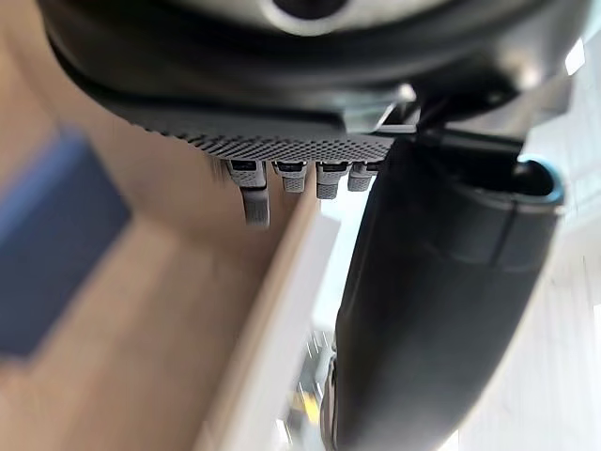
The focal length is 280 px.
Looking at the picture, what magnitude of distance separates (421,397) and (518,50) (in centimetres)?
6.5

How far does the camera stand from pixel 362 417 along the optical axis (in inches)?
2.74

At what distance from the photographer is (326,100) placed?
47 mm

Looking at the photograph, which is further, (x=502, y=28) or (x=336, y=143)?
(x=336, y=143)

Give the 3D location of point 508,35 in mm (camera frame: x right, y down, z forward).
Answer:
(26, -27, 38)

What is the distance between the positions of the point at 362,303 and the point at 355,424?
3.4 cm

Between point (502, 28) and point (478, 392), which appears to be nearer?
point (502, 28)

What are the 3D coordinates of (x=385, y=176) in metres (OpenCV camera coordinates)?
(0.014, -0.013, 0.057)

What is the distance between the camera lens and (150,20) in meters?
0.040

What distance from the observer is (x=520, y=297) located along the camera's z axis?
0.051 metres

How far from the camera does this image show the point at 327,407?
0.087 meters

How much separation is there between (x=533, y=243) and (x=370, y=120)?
0.112 feet

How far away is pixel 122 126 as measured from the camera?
14.81 inches

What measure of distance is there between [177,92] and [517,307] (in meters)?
0.071

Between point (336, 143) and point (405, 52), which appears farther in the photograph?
point (336, 143)

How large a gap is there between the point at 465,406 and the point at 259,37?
8.0 centimetres

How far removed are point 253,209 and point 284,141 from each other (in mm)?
96

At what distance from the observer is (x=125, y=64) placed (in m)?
0.045

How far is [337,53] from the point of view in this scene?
1.62 inches

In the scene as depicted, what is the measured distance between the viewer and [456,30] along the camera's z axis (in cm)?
3.8

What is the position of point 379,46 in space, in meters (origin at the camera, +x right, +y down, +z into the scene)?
(0.009, -0.027, 0.040)
